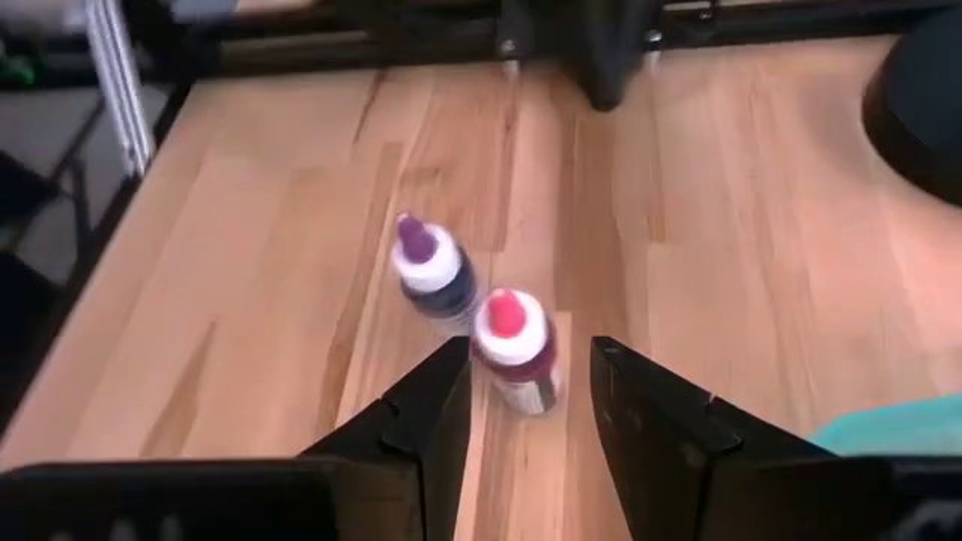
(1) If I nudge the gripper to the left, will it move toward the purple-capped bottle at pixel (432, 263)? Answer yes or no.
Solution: yes
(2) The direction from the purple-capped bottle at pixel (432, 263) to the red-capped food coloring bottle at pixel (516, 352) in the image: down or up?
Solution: down
